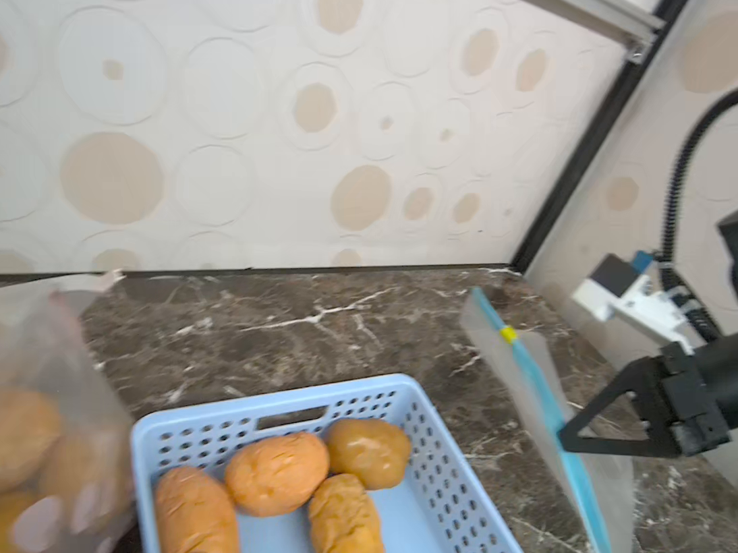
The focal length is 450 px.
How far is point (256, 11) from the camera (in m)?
0.479
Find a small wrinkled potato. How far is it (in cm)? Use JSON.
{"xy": [340, 512], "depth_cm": 36.3}
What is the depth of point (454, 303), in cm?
75.7
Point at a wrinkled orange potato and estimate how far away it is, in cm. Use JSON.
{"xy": [277, 469], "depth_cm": 36.3}
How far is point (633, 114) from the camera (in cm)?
79.9
